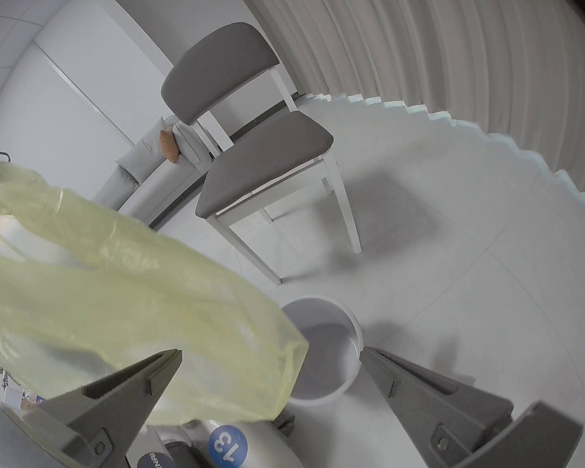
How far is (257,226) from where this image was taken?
105.1 cm

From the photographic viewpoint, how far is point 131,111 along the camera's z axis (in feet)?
5.068

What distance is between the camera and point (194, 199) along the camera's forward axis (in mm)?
1755

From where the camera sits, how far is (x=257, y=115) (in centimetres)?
227.0

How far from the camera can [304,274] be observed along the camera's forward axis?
0.742 m

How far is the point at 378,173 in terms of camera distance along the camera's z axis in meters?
0.899

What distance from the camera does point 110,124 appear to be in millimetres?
1485

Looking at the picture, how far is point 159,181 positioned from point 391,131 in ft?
6.126

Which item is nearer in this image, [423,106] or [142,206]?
[423,106]

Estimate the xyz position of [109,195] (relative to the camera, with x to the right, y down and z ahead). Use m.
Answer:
(-2.094, -0.517, 1.660)

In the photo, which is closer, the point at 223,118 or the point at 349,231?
the point at 349,231

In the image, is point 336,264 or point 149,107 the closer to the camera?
point 336,264

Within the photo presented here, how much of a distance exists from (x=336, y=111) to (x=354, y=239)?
1.471 metres

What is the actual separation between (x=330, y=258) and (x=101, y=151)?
107.67 inches

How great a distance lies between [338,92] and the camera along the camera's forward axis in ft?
5.599

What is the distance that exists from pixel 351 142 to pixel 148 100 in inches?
84.40

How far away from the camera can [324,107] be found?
1.780 m

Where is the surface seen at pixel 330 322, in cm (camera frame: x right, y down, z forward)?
(11.4, 25.0, 52.4)

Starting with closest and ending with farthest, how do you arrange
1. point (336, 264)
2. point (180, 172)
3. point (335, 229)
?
point (336, 264) < point (335, 229) < point (180, 172)

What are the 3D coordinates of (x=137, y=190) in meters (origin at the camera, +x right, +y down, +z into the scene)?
(-1.617, -0.504, 1.672)

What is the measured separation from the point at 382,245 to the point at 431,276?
19.9cm

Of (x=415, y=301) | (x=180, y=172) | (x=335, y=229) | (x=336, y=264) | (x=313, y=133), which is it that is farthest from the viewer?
(x=180, y=172)

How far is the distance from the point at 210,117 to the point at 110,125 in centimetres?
134.4
